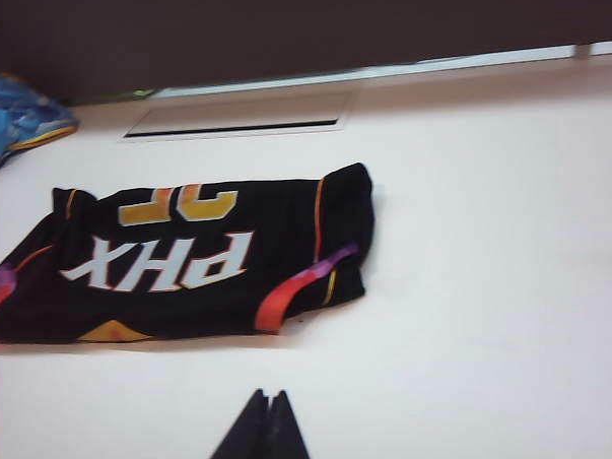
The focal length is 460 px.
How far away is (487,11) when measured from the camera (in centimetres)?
60.4

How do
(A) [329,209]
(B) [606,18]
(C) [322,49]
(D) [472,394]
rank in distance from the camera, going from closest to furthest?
(D) [472,394] → (A) [329,209] → (B) [606,18] → (C) [322,49]

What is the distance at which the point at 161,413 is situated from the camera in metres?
0.362

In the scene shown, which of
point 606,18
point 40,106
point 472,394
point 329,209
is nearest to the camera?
point 472,394

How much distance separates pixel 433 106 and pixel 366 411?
43.6cm

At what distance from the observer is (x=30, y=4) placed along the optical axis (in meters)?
0.790

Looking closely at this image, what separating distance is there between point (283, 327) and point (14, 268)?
1.097 ft

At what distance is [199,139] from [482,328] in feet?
1.673

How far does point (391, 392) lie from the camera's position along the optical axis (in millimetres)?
330

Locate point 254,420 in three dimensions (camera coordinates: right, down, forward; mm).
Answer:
(-10, 35, 86)

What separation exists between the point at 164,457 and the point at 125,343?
0.127m

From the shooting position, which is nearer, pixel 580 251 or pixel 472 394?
pixel 472 394

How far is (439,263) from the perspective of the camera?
0.409 metres

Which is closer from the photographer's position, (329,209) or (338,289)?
(338,289)

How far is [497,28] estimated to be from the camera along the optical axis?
61.6 centimetres

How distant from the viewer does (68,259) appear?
1.758 ft

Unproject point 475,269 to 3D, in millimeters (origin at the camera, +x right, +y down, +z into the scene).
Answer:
(146, 35, 395)

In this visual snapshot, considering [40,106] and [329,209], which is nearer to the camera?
[329,209]

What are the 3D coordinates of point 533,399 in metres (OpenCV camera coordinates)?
(0.150, 0.112, 0.302)

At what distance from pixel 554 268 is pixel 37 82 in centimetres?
97.1

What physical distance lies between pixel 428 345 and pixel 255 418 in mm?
288

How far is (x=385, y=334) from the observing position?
0.367 meters

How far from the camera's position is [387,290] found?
400 millimetres
